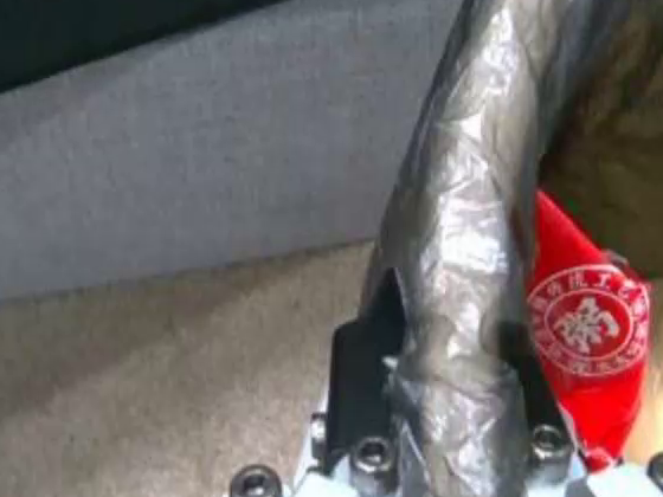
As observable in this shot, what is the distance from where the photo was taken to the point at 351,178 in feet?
1.356

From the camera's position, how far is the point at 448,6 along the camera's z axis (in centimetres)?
35.3

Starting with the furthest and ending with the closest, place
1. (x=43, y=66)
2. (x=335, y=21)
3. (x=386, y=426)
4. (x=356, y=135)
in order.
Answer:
(x=356, y=135) > (x=335, y=21) > (x=43, y=66) > (x=386, y=426)

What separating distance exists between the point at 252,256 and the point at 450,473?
36.2 cm

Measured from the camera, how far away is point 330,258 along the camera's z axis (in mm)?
456

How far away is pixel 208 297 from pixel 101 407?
0.096 meters

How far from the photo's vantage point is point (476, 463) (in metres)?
0.093

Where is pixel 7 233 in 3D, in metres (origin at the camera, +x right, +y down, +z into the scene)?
(-0.209, -0.007, 0.375)

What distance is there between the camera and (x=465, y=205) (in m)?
0.110

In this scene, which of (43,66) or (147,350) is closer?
(43,66)

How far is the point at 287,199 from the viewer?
41.3 centimetres

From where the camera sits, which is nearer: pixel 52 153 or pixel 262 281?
pixel 52 153

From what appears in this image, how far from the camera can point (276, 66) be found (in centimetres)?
33.8

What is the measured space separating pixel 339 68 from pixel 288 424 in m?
0.177

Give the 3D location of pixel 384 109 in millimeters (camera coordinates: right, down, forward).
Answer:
(34, -67, 381)

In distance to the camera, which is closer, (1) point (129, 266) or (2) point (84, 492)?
(2) point (84, 492)

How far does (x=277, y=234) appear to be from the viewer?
0.434 metres

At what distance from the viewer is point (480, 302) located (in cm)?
10.5

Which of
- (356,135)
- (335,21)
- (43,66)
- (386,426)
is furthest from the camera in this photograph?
(356,135)

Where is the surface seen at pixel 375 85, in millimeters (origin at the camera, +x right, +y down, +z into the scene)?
(27, -75, 366)

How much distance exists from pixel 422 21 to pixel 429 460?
11.18 inches

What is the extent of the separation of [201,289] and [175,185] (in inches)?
3.15

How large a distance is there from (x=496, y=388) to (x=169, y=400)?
1.092 ft
